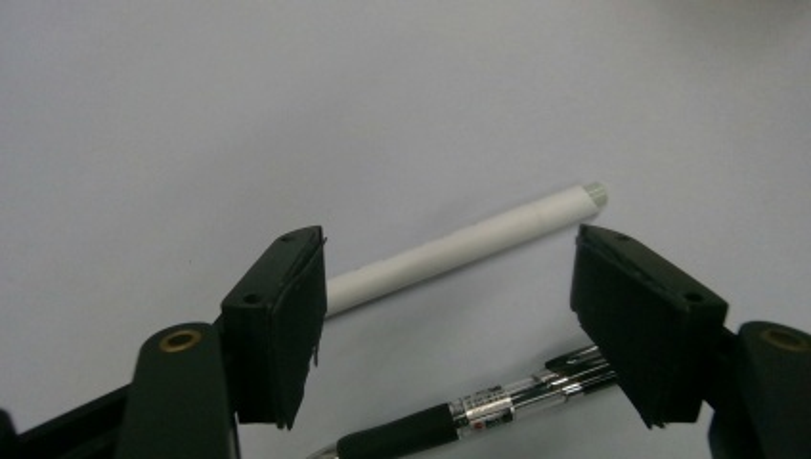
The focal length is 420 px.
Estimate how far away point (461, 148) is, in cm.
18.2
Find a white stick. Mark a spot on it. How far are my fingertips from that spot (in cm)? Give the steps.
Where the fingertips would meet: at (441, 257), depth: about 11.4 cm
White stick: at (460, 251), depth: about 15.7 cm
Ahead = object depth - fingertip depth = 15.7 - 11.4 = 4.3 cm
Right of the fingertips: about 1.1 cm
Down from the fingertips: about 0.1 cm
Distance = sqrt(ahead^2 + right^2 + down^2) = sqrt(4.3^2 + 1.1^2 + 0.1^2) = 4.4 cm
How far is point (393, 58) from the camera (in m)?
0.201
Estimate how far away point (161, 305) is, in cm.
16.4
